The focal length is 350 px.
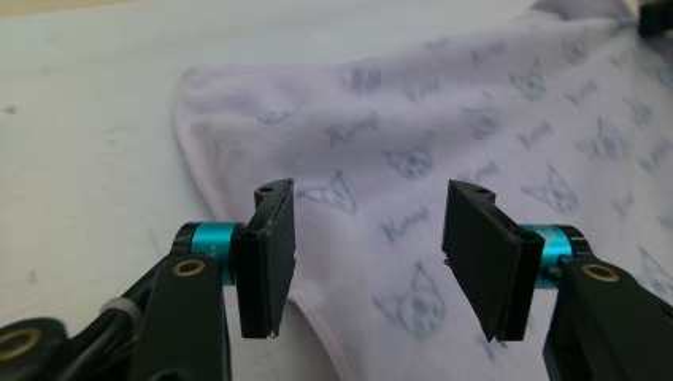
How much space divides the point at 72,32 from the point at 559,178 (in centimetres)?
31.1

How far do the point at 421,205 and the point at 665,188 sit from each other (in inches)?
5.99

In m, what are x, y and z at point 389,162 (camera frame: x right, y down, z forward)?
(0.028, -0.015, 0.182)

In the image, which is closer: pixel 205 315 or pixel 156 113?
pixel 205 315

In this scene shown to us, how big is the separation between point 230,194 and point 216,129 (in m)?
0.04

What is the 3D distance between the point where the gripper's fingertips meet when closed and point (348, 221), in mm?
44

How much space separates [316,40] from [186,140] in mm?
125

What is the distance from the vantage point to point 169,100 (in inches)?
7.68

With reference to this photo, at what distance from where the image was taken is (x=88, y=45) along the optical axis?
216mm

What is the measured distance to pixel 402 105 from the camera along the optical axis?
0.20m

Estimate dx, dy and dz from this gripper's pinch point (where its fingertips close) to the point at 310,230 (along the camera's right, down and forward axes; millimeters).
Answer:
(-21, 10, 34)

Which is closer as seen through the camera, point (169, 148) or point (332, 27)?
point (169, 148)

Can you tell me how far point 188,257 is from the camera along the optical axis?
0.229 feet

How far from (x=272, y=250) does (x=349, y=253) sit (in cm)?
6.8

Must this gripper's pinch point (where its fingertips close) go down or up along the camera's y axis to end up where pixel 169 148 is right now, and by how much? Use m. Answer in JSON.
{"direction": "up", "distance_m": 0.029}

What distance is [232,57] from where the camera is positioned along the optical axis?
0.739 ft

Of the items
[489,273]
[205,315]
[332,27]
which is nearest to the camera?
[205,315]

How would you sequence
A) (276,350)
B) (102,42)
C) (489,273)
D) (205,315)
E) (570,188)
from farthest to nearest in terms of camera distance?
(102,42)
(570,188)
(276,350)
(489,273)
(205,315)

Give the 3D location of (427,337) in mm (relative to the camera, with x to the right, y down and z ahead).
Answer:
(36, 58, 136)

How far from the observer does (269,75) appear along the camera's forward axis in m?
0.21

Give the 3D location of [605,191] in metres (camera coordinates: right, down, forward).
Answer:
(0.149, 0.000, 0.190)

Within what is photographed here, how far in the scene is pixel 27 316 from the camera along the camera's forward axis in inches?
4.85

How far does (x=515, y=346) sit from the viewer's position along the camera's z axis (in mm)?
138

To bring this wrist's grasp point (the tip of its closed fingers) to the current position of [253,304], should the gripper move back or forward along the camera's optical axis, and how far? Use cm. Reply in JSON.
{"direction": "back", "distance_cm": 3.8}

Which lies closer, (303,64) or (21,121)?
(21,121)

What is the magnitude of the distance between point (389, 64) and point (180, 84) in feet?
0.42

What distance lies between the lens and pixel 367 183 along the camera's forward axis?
0.572 feet
